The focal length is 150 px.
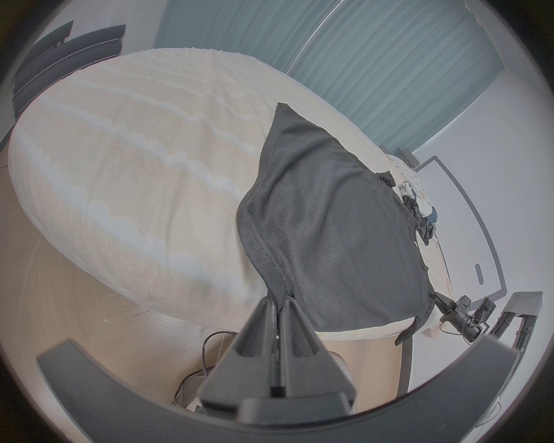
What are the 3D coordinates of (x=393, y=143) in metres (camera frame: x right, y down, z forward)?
(1.452, -0.971, 1.438)

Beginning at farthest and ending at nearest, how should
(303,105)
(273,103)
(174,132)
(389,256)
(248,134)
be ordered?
(303,105)
(273,103)
(389,256)
(248,134)
(174,132)

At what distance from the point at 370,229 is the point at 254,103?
1.090 feet

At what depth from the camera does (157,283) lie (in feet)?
0.275

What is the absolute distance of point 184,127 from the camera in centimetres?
13.7

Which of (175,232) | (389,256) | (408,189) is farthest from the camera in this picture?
(408,189)

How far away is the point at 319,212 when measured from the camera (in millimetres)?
168

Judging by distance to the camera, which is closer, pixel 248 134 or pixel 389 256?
pixel 248 134

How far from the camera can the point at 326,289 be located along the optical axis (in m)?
0.133

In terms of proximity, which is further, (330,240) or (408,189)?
(408,189)

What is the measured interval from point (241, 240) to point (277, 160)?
11.4cm

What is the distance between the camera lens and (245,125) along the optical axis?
7.74 inches

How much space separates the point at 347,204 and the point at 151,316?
570 millimetres

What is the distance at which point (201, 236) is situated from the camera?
0.104 metres

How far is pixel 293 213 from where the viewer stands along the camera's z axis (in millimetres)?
152

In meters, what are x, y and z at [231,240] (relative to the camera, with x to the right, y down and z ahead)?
(-0.036, 0.015, 0.115)

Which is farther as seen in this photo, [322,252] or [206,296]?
[322,252]

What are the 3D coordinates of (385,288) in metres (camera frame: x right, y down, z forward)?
(0.174, 0.106, 0.194)

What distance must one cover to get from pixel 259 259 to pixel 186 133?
15.4 centimetres

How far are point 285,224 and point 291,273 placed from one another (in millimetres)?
45

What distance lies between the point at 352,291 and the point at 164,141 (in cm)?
25.8

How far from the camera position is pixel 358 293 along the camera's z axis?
156mm

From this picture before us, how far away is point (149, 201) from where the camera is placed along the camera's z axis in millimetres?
91
